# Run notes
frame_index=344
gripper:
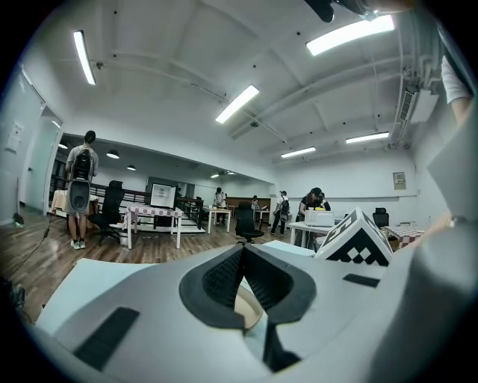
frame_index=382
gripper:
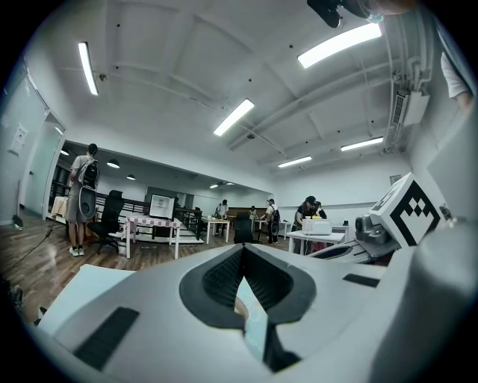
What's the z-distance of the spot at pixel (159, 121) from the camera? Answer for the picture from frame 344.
2.41 m
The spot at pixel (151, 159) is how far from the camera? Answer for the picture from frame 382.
2.46 m
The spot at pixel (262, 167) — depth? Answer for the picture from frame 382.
5.10 m
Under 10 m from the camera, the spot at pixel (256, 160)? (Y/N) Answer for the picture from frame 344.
Y
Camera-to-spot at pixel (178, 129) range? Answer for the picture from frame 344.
2.75 m
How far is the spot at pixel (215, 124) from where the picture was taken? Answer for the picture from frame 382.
3.09 m
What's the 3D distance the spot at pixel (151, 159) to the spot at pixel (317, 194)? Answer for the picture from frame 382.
5.65 m
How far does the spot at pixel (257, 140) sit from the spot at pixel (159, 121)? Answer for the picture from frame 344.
3.26 m
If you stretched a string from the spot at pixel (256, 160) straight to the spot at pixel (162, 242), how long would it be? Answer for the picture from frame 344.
4.20 m
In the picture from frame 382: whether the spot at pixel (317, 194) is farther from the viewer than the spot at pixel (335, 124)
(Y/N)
Y
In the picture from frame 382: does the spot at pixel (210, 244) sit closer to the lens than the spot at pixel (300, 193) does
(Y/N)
Y
